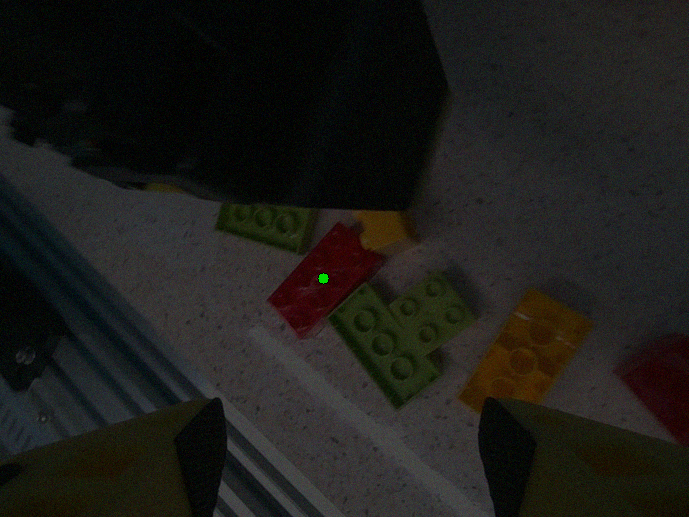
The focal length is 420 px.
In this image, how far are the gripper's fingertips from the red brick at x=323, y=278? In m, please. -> 0.143 meters from the fingertips.
